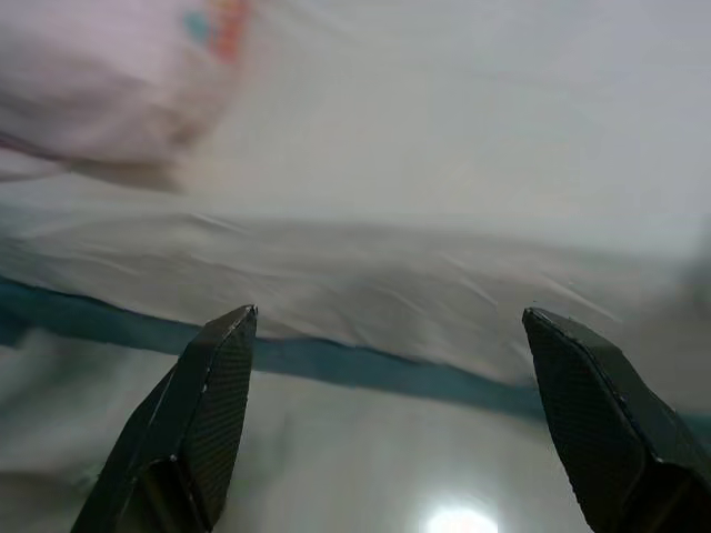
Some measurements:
3D dist the spot at pixel (526, 144) to the spot at pixel (231, 337) (m) = 0.362
Euclidean the spot at pixel (158, 20)–the spot at pixel (622, 406) (m) = 0.385
estimated depth of the spot at pixel (622, 406) (m) = 0.071
lens-to-spot at pixel (570, 388) distance (m) = 0.086
farther object (the spot at pixel (526, 144) | the spot at pixel (331, 324)) = spot at pixel (331, 324)
depth to the spot at pixel (158, 20) (m) = 0.327
the spot at pixel (231, 337) camera distance (m) = 0.091
